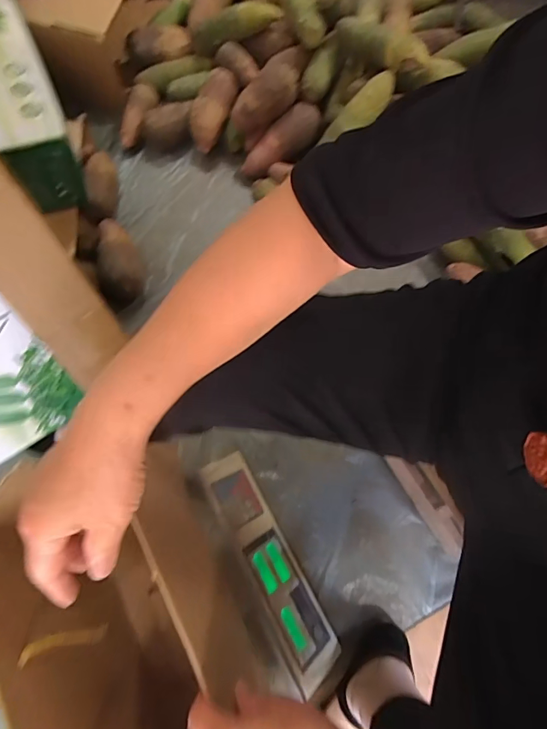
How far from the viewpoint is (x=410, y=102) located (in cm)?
22.1

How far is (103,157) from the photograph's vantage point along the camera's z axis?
0.829 metres

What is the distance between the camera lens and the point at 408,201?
9.26 inches

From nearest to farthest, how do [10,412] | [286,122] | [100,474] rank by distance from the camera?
[100,474] < [10,412] < [286,122]

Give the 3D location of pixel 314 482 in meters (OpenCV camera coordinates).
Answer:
(0.069, 0.202, 0.702)

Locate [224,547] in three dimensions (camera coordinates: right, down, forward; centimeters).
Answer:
(-7.0, 26.0, 58.6)

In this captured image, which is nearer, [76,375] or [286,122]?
[76,375]

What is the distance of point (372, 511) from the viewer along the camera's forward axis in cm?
68.6

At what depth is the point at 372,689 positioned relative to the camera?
1.757 feet

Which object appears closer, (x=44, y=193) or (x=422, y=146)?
(x=422, y=146)

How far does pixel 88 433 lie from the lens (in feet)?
0.759

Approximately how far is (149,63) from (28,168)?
459mm

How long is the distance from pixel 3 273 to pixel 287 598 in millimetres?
588

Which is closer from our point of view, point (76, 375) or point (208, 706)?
point (208, 706)

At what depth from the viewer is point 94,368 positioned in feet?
2.001

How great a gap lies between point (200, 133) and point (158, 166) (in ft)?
0.382

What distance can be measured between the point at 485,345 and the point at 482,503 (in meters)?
0.165

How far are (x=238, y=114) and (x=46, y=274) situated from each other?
0.499 m

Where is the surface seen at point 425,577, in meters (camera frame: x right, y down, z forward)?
(0.245, 0.343, 0.663)

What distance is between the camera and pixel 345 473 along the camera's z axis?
28.00 inches

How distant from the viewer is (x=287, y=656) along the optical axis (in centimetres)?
55.6

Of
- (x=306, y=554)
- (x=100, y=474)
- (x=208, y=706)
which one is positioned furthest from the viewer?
(x=306, y=554)

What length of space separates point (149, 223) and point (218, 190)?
166 mm
